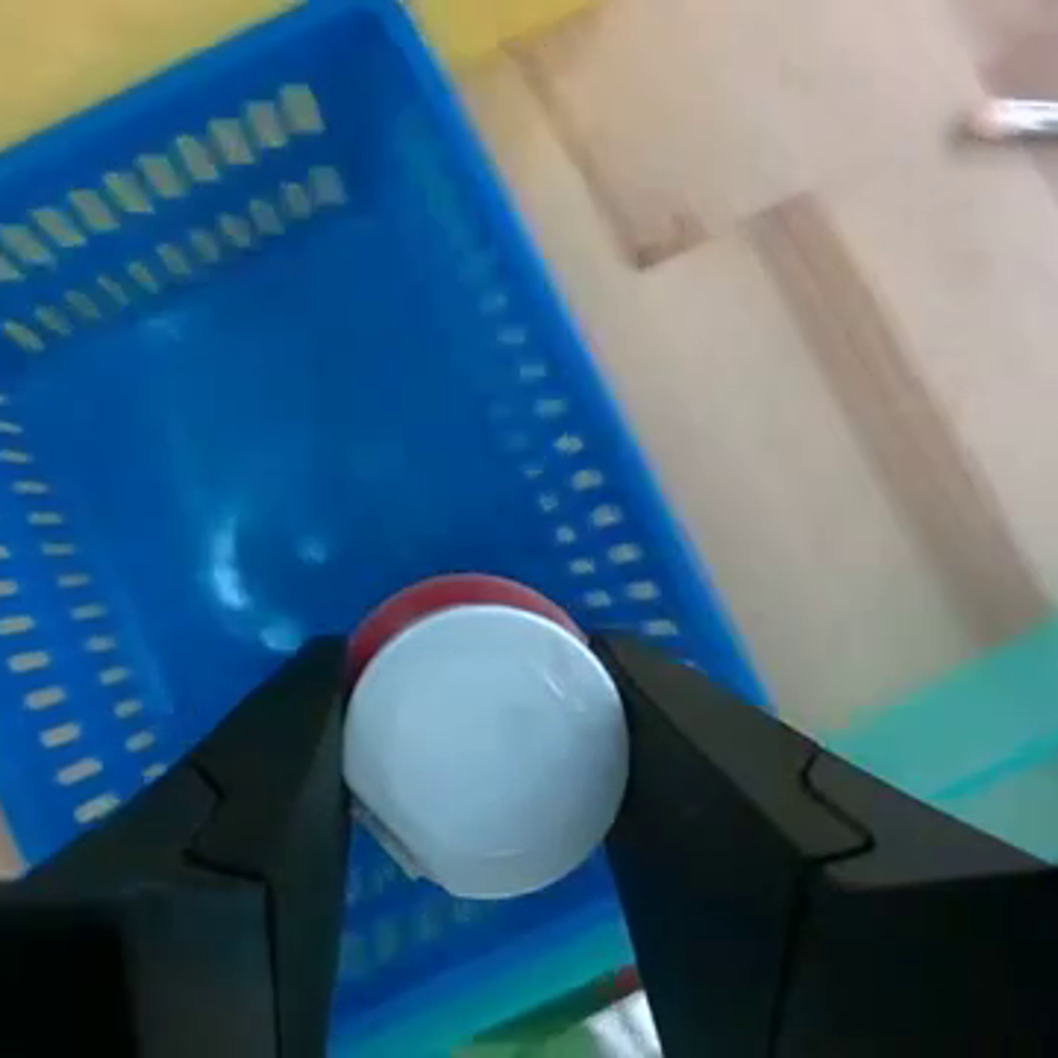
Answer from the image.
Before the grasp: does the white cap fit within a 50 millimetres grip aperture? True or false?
True

